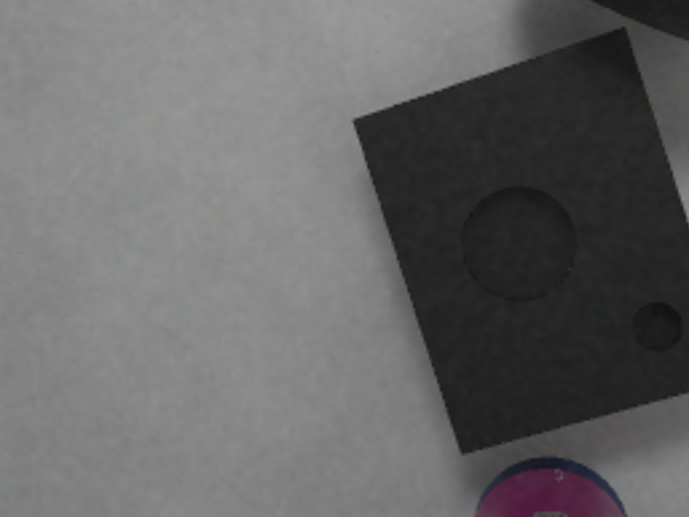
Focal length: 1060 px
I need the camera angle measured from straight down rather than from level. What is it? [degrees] 14°
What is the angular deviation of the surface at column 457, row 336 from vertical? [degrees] 90°
